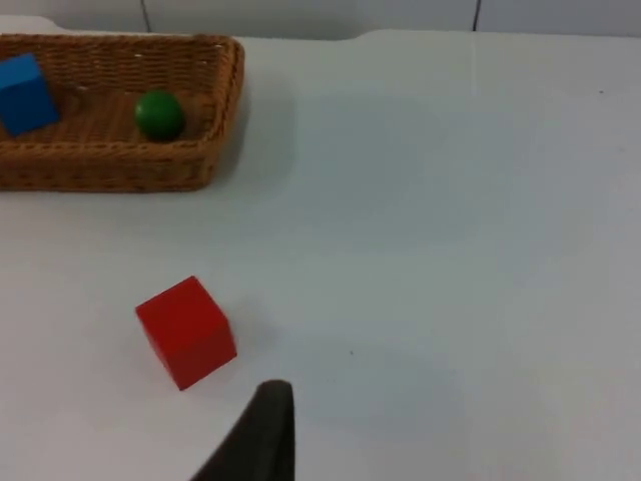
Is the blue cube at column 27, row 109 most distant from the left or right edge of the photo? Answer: Right.
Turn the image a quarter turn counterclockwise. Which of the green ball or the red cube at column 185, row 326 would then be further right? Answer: The red cube.
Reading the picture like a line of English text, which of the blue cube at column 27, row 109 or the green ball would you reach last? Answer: The green ball.
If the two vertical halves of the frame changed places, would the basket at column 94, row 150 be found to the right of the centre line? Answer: Yes.
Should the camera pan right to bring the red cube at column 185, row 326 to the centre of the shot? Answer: No.
